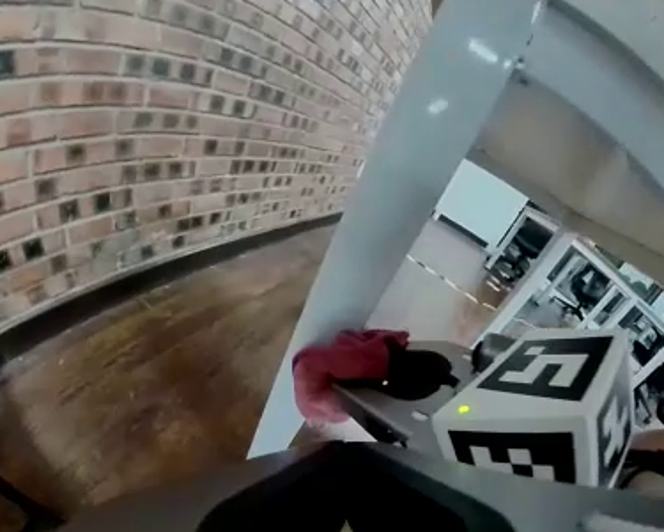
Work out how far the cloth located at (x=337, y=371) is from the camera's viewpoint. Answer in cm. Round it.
20 centimeters
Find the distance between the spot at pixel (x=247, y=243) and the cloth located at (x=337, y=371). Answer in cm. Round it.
104 centimeters
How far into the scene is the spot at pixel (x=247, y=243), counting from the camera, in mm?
1150 millimeters
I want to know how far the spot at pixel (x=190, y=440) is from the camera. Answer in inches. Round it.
18 inches
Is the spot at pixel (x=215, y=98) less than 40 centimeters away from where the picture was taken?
no
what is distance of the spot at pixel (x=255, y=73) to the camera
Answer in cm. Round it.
72 centimeters
